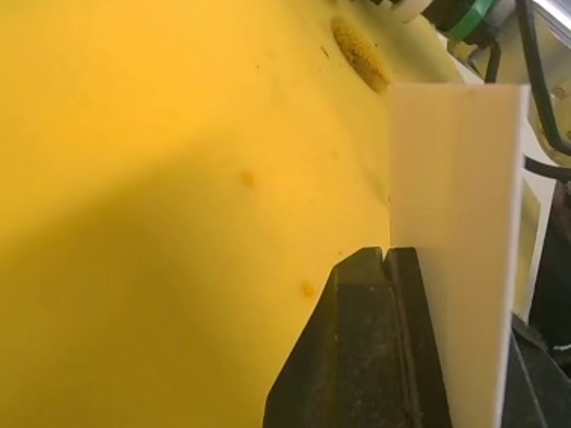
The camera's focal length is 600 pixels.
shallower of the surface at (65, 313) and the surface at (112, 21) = the surface at (65, 313)
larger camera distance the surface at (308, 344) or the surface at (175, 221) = the surface at (175, 221)
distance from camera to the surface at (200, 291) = 14.2 cm
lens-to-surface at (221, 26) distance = 19.9 cm
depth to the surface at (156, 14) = 17.7 cm
